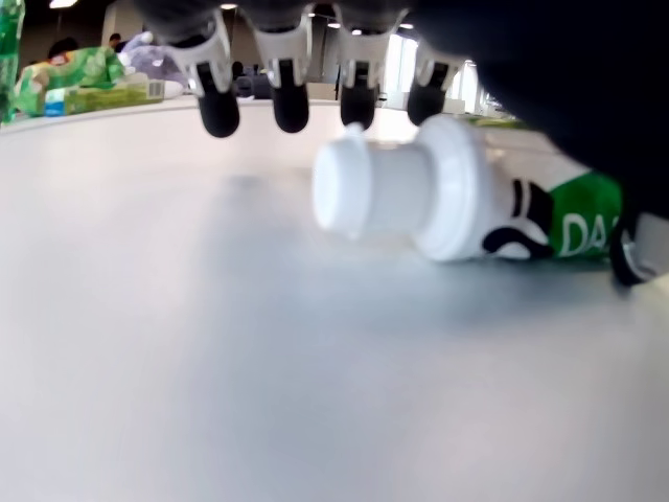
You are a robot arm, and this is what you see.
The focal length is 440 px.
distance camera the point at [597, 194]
Maybe 7.8 cm.
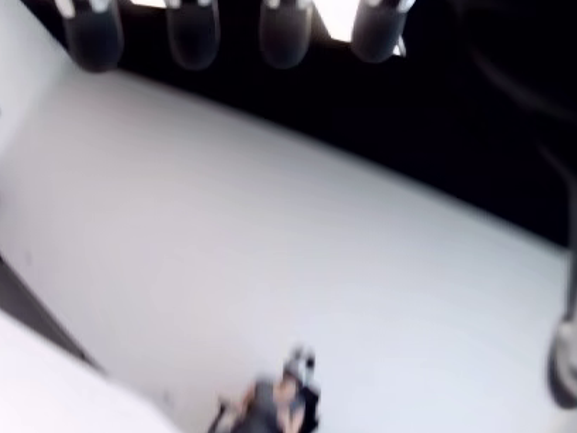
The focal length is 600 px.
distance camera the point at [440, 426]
Maybe 432.3 cm.
